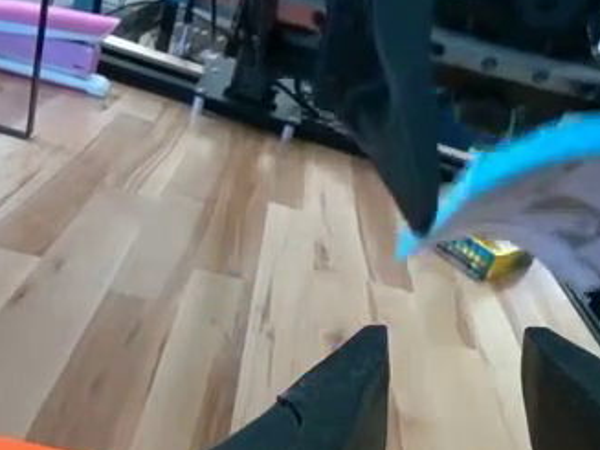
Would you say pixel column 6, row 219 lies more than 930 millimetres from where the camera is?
no
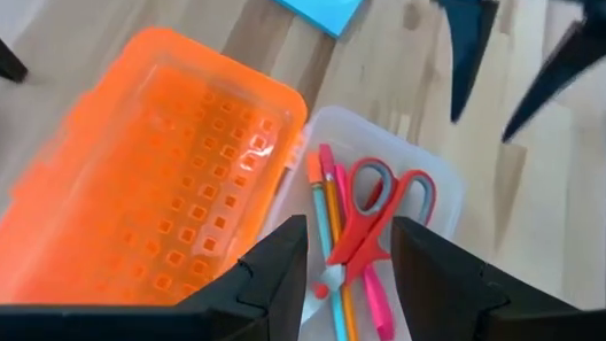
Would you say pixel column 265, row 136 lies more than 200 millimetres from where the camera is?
yes
